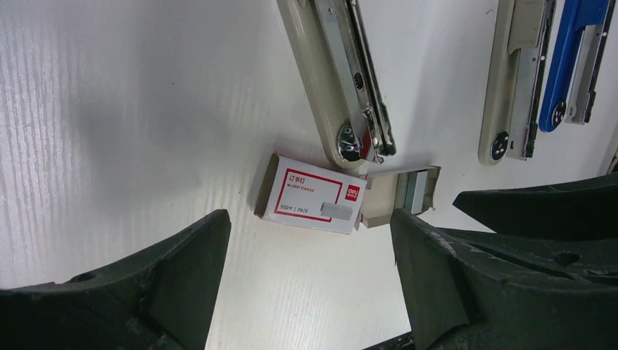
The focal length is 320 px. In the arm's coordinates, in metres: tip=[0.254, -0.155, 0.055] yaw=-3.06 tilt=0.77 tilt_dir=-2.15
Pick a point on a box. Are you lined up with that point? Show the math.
Box: pixel (310, 197)
Going straight down, the gripper lands at: (278, 193)
Error right in the image ≈ 0.021 m
Error up in the image ≈ -0.007 m
Image right, in the arm's axes = (cos(yaw), sin(yaw)) = (cos(-3.06), sin(-3.06)) = (-0.997, -0.082)
Image up, in the arm's axes = (-sin(yaw), cos(yaw)) = (0.082, -0.997)
Move = error right * image right + error up * image up = 0.021 * (-0.997, -0.082) + (-0.007) * (0.082, -0.997) = (-0.022, 0.005) m
Goal = tip + move = (0.254, -0.155) + (-0.022, 0.005) = (0.232, -0.150) m
Distance to move = sqrt((-0.022)^2 + 0.005^2) = 0.023 m
Lined up (within 0.02 m)? 0.023 >= 0.02, so no
